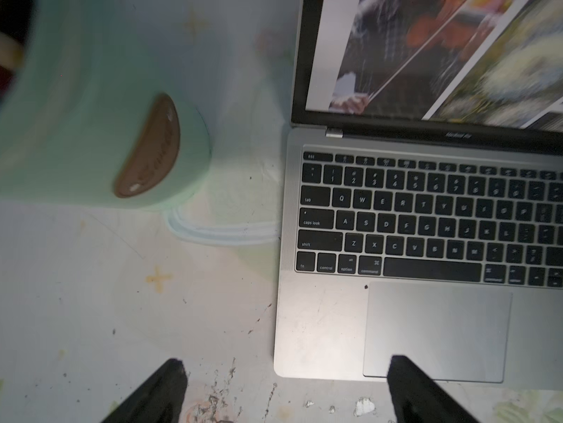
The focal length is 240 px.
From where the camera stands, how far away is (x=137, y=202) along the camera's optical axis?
15.8cm

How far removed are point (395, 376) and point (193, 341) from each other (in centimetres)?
19.3

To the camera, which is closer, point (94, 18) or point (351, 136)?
point (94, 18)

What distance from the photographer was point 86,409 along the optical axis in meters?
0.217

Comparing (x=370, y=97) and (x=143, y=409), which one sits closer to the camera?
(x=143, y=409)

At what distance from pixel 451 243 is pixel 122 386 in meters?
0.332

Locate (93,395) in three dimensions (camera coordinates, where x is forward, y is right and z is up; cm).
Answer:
(21.7, -17.8, -16.2)

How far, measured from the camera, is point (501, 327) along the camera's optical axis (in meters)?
0.213

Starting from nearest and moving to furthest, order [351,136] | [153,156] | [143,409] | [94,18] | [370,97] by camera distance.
1. [143,409]
2. [94,18]
3. [153,156]
4. [370,97]
5. [351,136]

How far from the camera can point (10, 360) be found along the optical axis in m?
0.217

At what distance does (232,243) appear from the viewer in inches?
8.63

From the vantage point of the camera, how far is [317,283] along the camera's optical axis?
0.700 ft

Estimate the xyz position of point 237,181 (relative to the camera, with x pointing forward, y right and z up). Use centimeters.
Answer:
(22.0, -4.0, 2.5)

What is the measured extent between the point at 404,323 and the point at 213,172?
220 millimetres

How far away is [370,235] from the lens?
0.697 feet

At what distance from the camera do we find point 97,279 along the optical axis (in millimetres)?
218

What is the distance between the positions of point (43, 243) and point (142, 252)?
0.088 m
